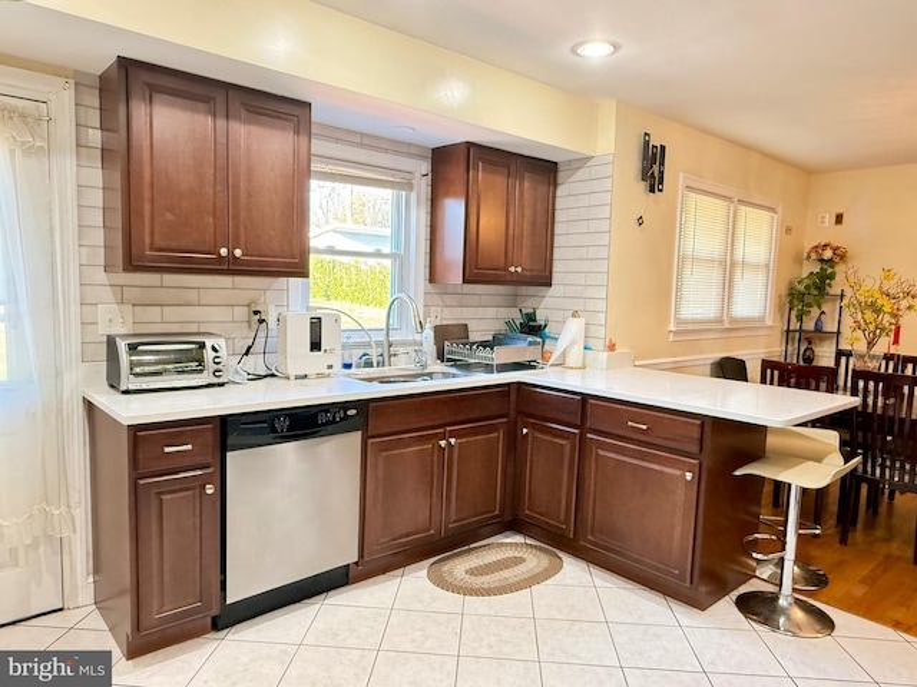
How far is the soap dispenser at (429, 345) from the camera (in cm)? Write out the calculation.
Opposite edges: (425, 319), (430, 365)
Real span ~ 26.6 cm
Span in pixels = sqrt((430 - 425)**2 + (365 - 319)**2) = 46 px
Focal length ~ 620 px
Distance from the camera = focal length * real span / span in pixels = 620 * 26.6 / 46 = 358.5 cm
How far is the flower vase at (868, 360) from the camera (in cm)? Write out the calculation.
Opposite edges: (853, 358), (883, 361)
Real span ~ 18.9 cm
Span in pixels = sqrt((883 - 853)**2 + (361 - 358)**2) = 30 px
Distance from the camera = focal length * real span / span in pixels = 620 * 18.9 / 30 = 390.6 cm
